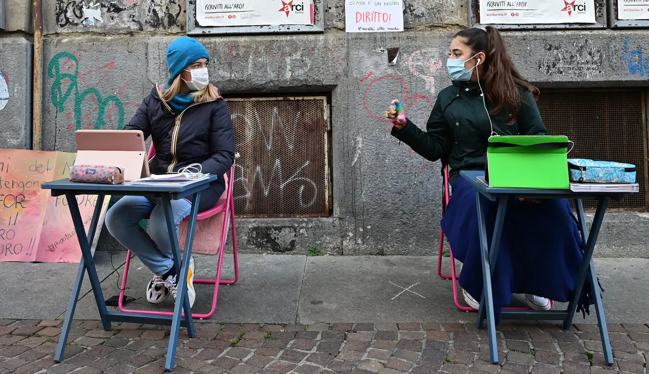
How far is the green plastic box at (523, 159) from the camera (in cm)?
234.8
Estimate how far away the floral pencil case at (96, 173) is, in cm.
242.4
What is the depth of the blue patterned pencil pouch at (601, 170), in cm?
227.3
